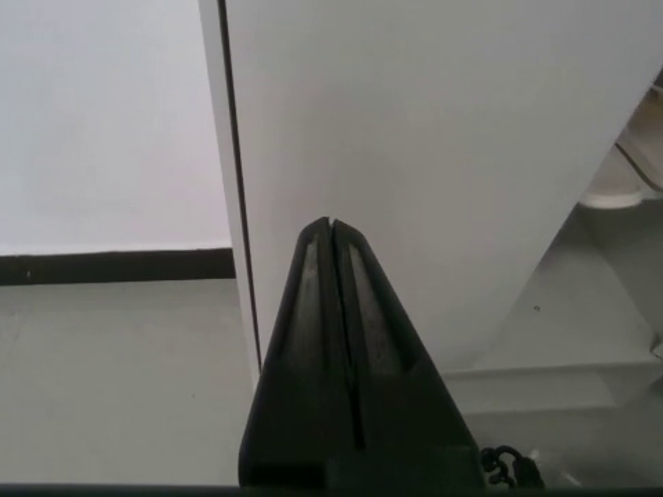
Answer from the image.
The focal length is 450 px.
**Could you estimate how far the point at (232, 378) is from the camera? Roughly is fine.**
Approx. 74 centimeters.

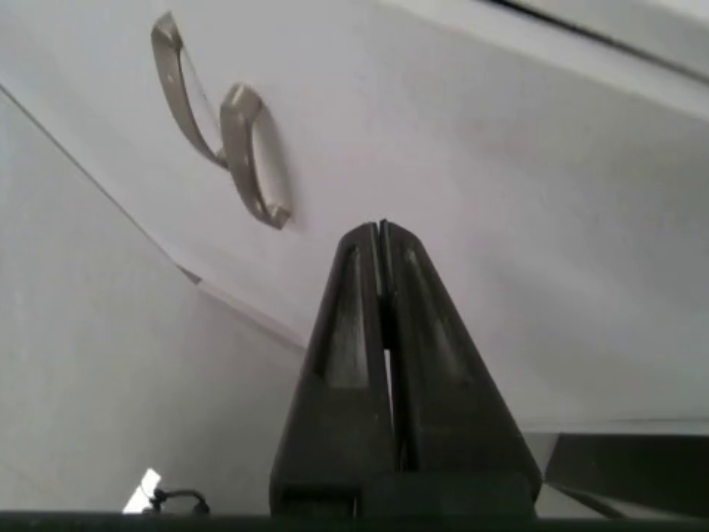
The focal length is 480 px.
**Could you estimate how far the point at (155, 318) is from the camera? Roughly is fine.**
Approx. 99 centimeters.

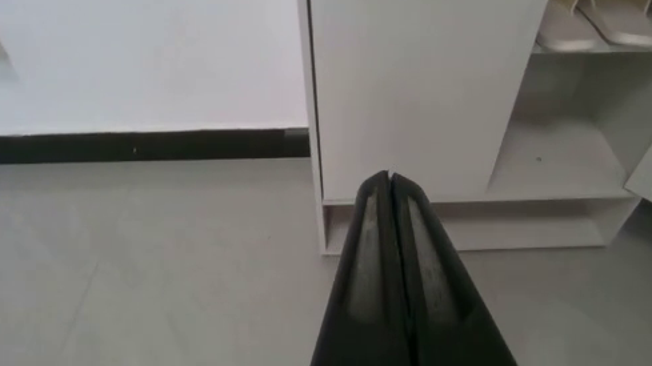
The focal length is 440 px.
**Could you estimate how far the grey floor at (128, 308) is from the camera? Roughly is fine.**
Approx. 82 centimeters.

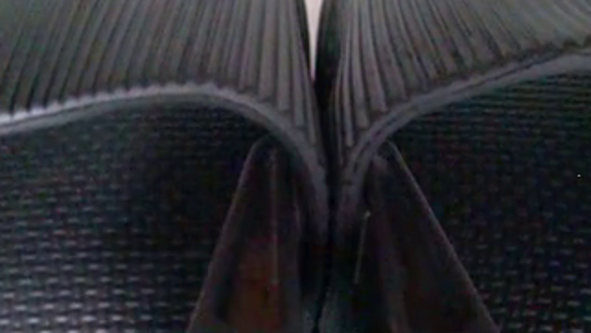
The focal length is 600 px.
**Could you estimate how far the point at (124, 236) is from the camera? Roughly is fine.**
Approx. 14 centimeters.

